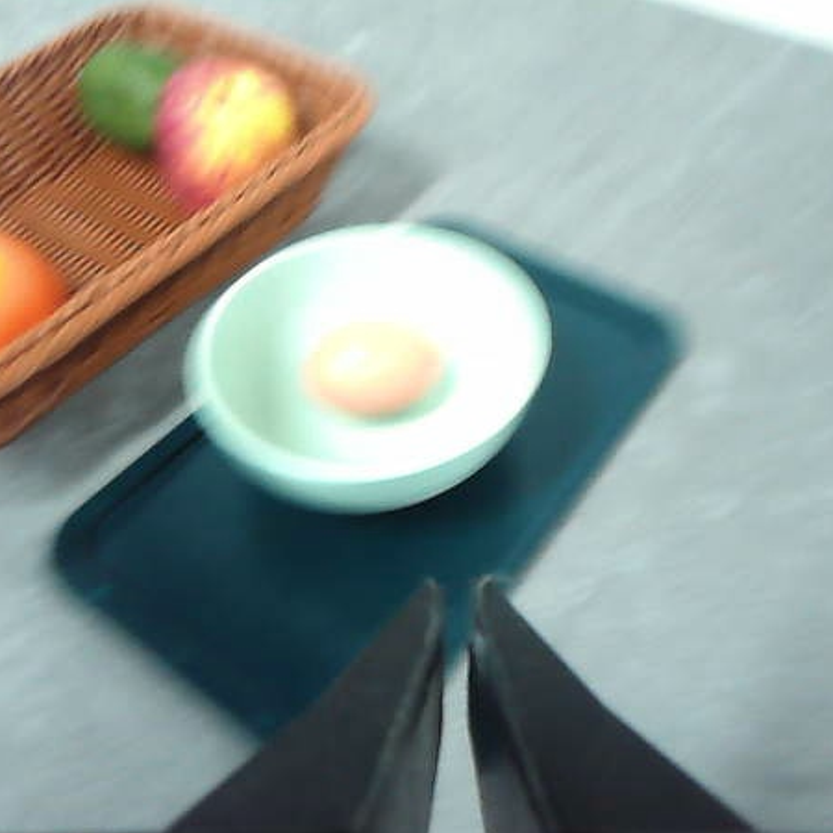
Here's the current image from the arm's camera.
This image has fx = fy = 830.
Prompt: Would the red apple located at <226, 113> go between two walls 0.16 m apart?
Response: yes

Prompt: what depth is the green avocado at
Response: 0.448 m

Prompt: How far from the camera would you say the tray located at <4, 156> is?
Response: 0.452 m

